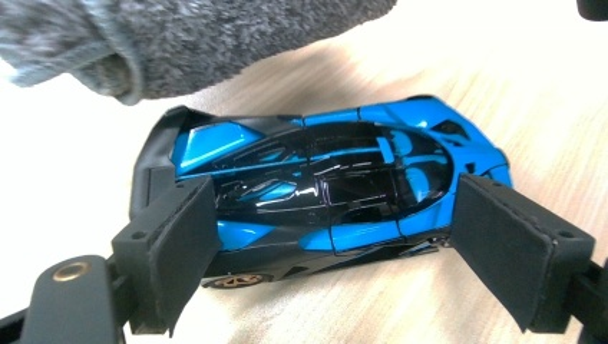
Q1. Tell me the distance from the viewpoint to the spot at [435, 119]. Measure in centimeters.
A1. 13.7 cm, roughly.

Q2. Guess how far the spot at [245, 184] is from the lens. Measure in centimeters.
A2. It's about 11.0 cm away.

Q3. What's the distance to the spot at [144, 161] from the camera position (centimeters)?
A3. It's 10.7 cm away.

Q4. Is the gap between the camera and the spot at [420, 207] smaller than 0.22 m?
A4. Yep.

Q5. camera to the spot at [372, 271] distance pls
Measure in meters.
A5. The camera is 0.126 m from the spot at [372, 271].

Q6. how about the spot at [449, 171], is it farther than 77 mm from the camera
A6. Yep.

